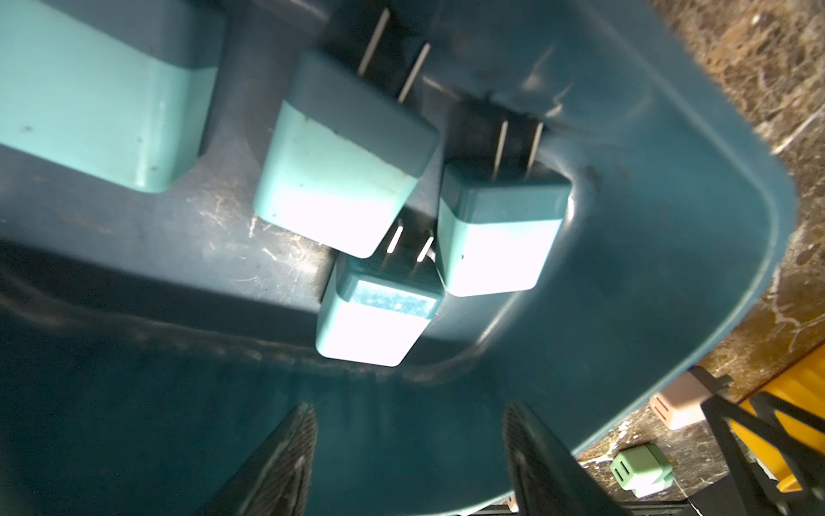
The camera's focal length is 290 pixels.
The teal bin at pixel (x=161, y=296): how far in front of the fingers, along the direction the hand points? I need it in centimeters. The axial distance from the jaws to the teal bin at pixel (x=161, y=296) is 3.5 centimeters.
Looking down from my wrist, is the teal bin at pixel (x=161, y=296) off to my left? Yes.
